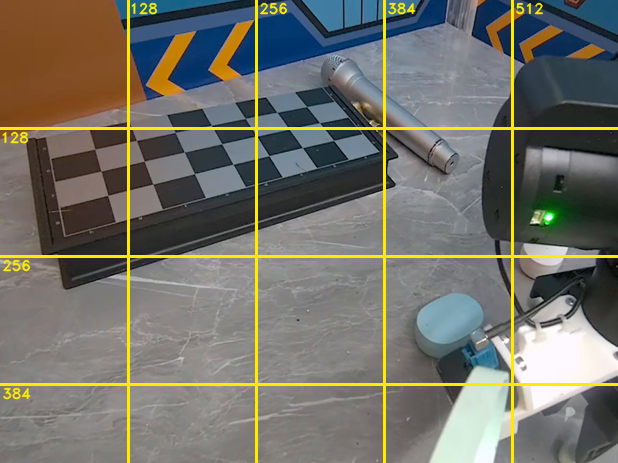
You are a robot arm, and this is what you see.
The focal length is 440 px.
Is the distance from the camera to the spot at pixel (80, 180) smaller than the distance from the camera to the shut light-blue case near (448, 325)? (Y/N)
N
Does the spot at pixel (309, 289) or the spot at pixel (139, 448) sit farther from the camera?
the spot at pixel (309, 289)
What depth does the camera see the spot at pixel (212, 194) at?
about 440 mm
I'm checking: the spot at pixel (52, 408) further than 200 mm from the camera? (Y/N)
Y
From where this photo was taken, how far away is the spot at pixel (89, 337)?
about 385 mm
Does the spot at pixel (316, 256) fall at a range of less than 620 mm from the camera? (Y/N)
Y
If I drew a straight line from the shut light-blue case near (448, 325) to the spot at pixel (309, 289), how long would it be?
about 129 mm
